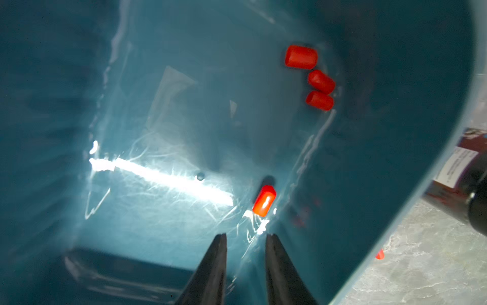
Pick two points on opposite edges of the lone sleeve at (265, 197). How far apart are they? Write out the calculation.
Physical size ≈ 2.4 cm
Edge pixels: (257, 215), (272, 185)
Size in pixels = sqrt((272 - 257)^2 + (215 - 185)^2) = 34 px
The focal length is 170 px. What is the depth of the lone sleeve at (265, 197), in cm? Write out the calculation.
Depth = focal length * physical size / size in pixels = 170 * 2.4 / 34 = 12.0 cm
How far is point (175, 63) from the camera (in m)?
0.100
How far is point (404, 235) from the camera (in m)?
0.187
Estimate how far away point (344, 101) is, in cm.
11.4
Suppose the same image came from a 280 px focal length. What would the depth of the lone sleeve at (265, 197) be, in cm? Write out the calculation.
Depth = focal length * physical size / size in pixels = 280 * 2.4 / 34 = 19.8 cm
